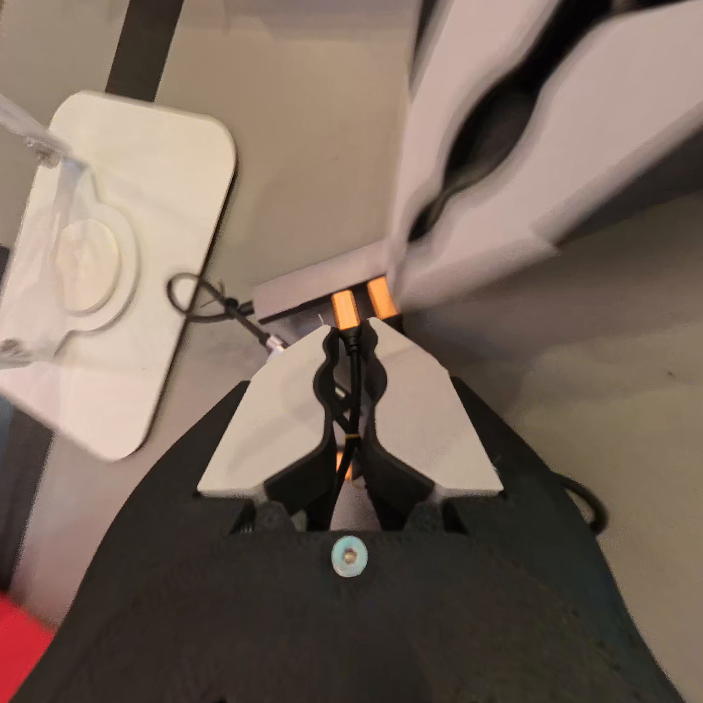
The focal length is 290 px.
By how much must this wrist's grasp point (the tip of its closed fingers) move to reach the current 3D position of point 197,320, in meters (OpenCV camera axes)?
(-0.098, -0.009, 0.045)

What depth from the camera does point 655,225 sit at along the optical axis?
0.128 metres

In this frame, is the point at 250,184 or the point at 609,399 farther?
the point at 250,184

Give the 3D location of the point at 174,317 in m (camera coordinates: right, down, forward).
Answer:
(-0.112, -0.021, 0.187)

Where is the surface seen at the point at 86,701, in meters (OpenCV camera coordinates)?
(-0.032, 0.043, 0.036)

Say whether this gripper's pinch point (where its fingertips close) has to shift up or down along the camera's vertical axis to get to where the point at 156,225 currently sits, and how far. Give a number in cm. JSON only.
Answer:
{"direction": "up", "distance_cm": 7.1}

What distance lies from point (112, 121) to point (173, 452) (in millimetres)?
256

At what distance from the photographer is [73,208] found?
0.672 feet

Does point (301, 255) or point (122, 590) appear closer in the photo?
point (122, 590)

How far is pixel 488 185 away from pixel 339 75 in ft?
0.474

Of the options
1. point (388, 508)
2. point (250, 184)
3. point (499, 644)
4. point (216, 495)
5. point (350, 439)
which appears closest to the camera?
point (499, 644)

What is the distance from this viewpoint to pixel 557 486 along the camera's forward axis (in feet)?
0.208

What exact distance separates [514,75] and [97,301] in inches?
9.48

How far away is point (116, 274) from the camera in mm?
192

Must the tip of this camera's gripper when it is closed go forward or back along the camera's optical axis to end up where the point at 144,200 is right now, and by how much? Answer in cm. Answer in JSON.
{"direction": "forward", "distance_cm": 5.2}

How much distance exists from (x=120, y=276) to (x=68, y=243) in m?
0.050

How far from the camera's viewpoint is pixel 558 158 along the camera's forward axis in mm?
68

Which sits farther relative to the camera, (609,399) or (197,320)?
(197,320)

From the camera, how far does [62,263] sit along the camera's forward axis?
0.202 m

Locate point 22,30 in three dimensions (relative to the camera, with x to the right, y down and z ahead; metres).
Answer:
(-0.261, -0.255, 0.234)

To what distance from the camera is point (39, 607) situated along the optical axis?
0.706 ft

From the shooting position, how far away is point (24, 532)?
222mm

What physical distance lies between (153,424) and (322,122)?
0.213 metres

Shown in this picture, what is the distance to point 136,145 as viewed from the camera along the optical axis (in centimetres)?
19.7

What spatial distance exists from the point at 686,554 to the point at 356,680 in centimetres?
16.9

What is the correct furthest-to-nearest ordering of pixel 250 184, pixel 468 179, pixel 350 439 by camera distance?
pixel 250 184
pixel 350 439
pixel 468 179

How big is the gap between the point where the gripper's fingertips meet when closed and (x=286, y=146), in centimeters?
12.1
